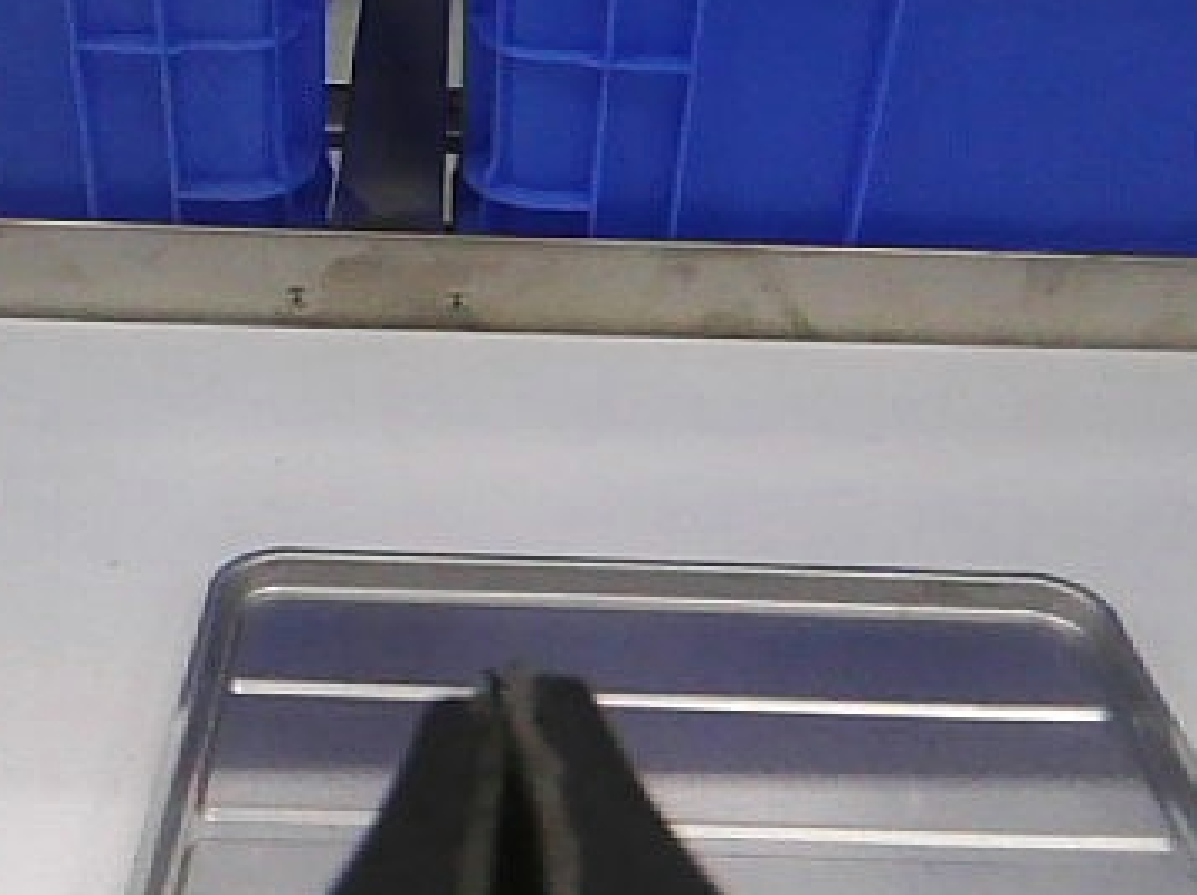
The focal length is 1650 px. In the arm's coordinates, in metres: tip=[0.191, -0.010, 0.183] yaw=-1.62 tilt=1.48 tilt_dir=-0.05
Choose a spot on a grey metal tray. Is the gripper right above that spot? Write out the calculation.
Grey metal tray: at (933, 776)
Spot straight below the gripper: below the image
Offset right in the image ~ 0.100 m
Offset up in the image ~ 0.217 m
Image right, in the arm's axes = (cos(yaw), sin(yaw)) = (cos(-1.62), sin(-1.62)) = (-0.049, -0.999)
Image up, in the arm's axes = (-sin(yaw), cos(yaw)) = (0.999, -0.049)
Move = offset right * image right + offset up * image up = 0.100 * (-0.049, -0.999) + 0.217 * (0.999, -0.049) = (0.212, -0.111) m
Goal = tip + move = (0.191, -0.010) + (0.212, -0.111) = (0.403, -0.121) m
Distance to move = sqrt(0.212**2 + (-0.111)**2) = 0.239 m
Lined up (within 0.02 m)? 0.239 >= 0.02, so no
